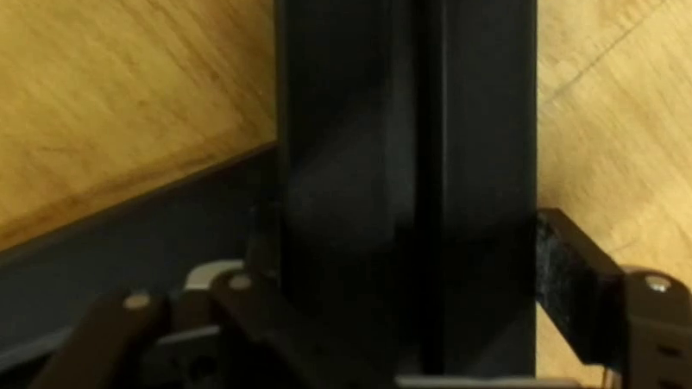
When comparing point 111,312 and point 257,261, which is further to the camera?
point 257,261

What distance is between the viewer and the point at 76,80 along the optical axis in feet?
0.54

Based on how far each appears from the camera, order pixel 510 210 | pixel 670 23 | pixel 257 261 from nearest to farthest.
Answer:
pixel 257 261 < pixel 510 210 < pixel 670 23

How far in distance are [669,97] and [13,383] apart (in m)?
0.20

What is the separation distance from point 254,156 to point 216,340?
0.203ft

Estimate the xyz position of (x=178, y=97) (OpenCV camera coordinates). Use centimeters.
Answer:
(-4.6, -2.7, 17.0)

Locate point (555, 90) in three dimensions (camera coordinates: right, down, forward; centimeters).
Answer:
(5.9, -3.0, 18.3)

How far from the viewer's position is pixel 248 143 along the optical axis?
17.5 centimetres

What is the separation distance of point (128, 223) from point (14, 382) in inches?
2.27

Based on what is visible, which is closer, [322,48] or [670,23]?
[322,48]

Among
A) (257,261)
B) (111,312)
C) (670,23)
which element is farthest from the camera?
(670,23)

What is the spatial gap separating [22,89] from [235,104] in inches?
2.29

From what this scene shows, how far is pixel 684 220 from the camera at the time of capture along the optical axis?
197 mm

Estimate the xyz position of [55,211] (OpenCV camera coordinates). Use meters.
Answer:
(-0.082, 0.005, 0.173)

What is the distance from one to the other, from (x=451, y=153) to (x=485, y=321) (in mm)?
43

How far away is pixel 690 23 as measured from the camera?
184mm

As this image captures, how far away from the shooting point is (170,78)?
16.9 cm

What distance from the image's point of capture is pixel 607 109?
0.612 ft

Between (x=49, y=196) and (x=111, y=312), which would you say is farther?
(x=49, y=196)

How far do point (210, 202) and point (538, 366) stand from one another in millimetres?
113

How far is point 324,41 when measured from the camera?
14.2 cm

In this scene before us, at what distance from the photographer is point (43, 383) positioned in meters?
0.09

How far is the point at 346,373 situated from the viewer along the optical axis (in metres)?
0.09
